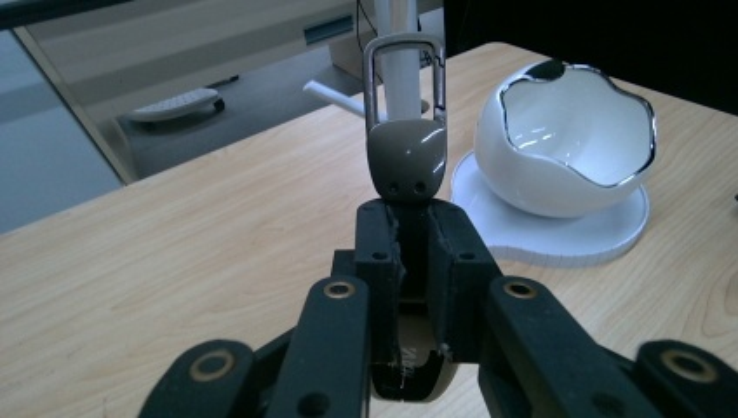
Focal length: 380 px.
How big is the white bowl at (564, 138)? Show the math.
Real size ≈ 12.4 cm
Edge pixels: (487, 100), (640, 183)
Apparent size = sqrt((640 - 487)^2 + (183 - 100)^2) = 174 px
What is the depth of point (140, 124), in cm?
188.5
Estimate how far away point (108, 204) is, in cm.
42.4
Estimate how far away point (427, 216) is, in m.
0.106
